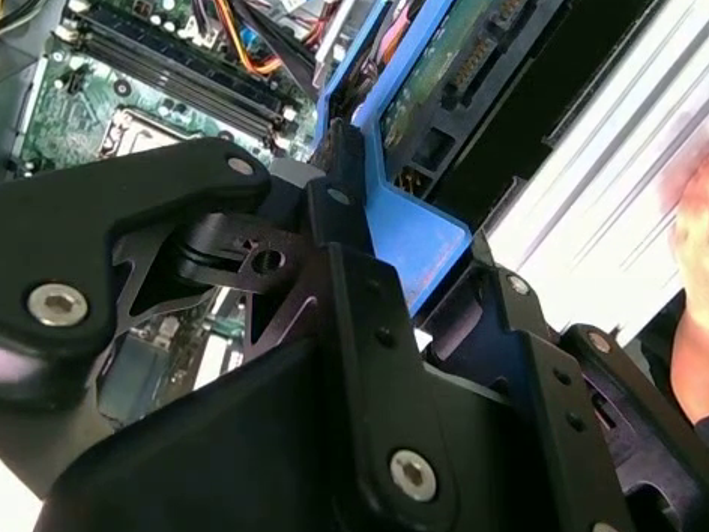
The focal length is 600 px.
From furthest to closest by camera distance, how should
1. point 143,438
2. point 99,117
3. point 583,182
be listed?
1. point 583,182
2. point 99,117
3. point 143,438

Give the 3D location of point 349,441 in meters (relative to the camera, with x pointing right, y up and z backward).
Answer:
(-0.001, -0.019, -0.066)

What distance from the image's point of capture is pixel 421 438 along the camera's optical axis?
0.231 feet

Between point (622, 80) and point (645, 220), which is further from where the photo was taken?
point (645, 220)

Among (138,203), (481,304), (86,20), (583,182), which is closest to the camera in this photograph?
(138,203)

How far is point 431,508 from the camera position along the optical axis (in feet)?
0.207

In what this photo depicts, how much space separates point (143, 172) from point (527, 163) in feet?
0.275

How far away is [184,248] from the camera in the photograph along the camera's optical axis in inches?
4.00

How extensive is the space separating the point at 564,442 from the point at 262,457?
41mm

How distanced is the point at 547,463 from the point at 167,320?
0.432 m

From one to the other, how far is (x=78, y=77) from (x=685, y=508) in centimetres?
40.4

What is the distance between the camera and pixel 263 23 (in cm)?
31.8

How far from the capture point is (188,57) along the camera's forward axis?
0.369 metres

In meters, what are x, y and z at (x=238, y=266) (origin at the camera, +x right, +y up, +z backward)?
(-0.021, 0.000, -0.109)

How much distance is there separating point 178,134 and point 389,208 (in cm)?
31.6

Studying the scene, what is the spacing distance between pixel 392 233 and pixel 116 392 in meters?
0.338

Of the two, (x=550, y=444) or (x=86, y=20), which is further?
(x=86, y=20)

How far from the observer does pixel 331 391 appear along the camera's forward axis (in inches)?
2.96

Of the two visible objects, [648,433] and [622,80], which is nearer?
[648,433]

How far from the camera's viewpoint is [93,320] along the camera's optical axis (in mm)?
67

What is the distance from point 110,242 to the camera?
0.078 m

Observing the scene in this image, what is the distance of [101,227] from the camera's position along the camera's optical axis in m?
0.079

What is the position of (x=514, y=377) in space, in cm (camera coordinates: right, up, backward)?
(2.6, -1.8, -9.7)
